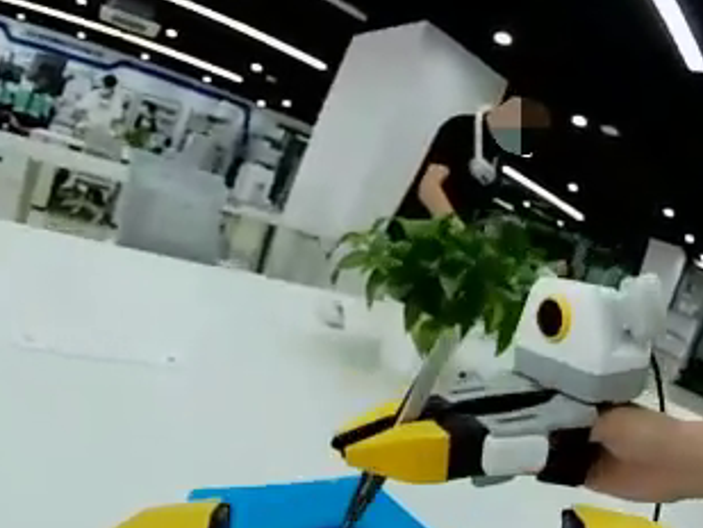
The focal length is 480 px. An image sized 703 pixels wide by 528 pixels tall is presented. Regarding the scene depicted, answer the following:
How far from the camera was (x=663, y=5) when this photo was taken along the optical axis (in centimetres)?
168.3

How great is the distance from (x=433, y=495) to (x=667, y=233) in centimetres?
579.6

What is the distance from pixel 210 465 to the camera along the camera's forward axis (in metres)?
0.410

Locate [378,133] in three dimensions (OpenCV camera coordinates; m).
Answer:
(0.182, -0.917, 3.276)

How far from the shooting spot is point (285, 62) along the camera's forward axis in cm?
511.6

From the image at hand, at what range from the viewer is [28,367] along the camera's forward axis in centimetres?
42.7

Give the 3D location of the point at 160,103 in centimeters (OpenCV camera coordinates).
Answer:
(-213.5, -175.6, 479.4)

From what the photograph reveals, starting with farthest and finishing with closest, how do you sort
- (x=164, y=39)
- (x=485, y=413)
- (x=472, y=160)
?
(x=164, y=39)
(x=472, y=160)
(x=485, y=413)

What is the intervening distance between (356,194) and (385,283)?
2490 mm

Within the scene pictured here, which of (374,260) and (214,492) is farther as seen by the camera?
(374,260)

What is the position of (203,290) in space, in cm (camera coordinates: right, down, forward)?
(-30.9, 5.3, 96.6)

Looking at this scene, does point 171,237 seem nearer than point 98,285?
No

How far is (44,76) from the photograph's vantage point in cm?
416.9

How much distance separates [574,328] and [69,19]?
6008mm

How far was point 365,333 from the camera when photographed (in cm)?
107.6

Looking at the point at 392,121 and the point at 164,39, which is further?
the point at 164,39

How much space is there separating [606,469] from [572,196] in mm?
5614

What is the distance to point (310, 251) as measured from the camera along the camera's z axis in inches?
134.50

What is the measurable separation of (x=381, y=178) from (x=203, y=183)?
164.6 centimetres

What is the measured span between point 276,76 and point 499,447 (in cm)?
556.8

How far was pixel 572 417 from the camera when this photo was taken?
22.1 cm

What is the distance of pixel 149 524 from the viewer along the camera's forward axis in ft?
0.300

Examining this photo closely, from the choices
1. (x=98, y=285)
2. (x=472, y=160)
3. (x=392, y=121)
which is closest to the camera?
(x=98, y=285)
